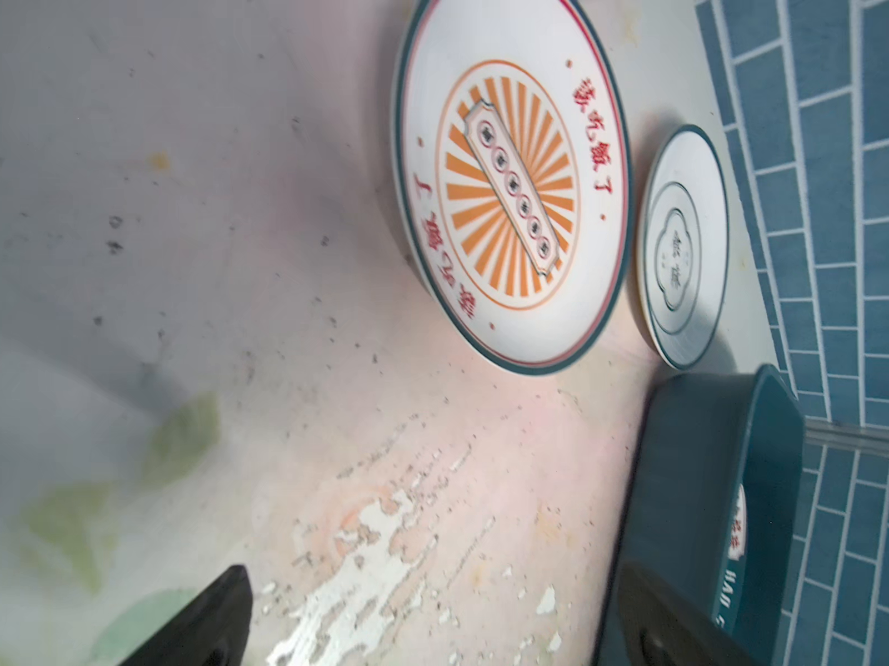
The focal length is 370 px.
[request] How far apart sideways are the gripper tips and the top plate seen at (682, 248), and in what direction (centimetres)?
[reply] 22.2 cm to the right
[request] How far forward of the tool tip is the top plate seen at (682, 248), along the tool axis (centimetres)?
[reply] 27.0 cm
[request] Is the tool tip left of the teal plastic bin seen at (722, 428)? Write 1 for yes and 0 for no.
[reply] 1
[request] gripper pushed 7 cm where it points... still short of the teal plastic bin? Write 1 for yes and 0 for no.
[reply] 1
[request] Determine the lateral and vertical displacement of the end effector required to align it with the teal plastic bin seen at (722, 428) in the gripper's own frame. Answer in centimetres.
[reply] 20.3 cm to the right; 6.5 cm down
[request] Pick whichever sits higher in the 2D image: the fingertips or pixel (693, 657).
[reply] the fingertips
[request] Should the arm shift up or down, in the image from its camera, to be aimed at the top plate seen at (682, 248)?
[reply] up
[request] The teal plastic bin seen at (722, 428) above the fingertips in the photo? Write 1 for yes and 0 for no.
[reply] 1
